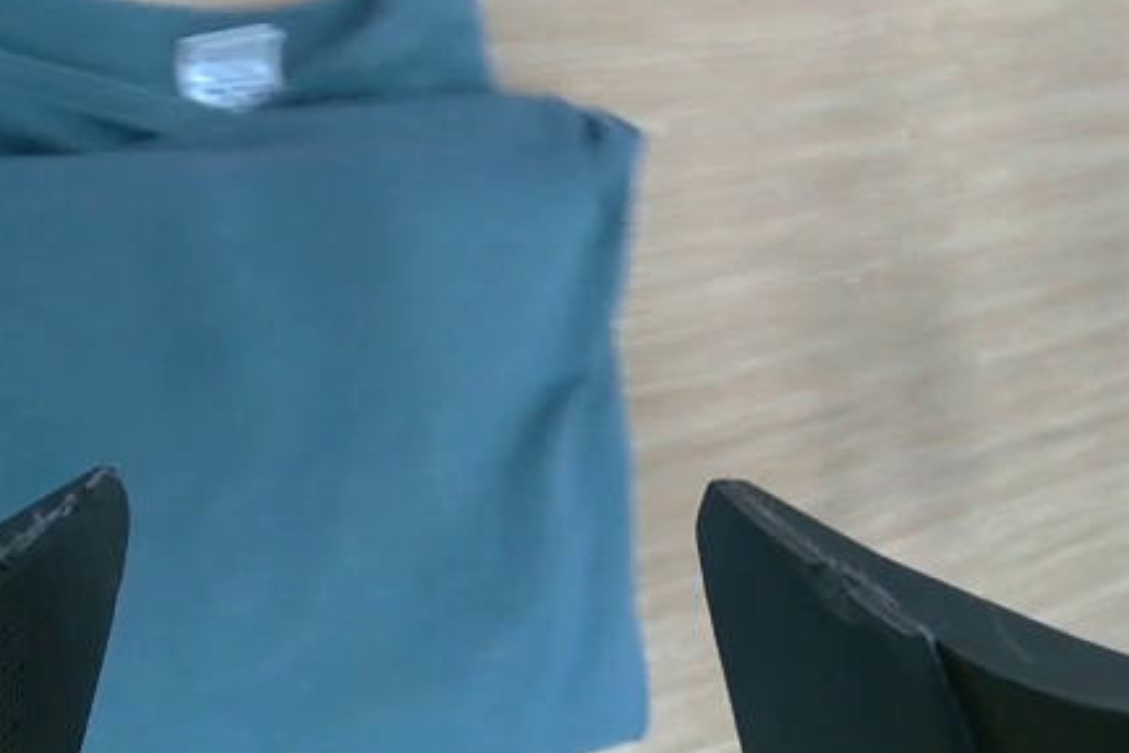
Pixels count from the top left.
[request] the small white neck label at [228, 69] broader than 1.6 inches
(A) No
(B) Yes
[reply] (A) No
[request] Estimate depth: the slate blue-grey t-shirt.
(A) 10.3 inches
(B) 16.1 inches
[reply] (A) 10.3 inches
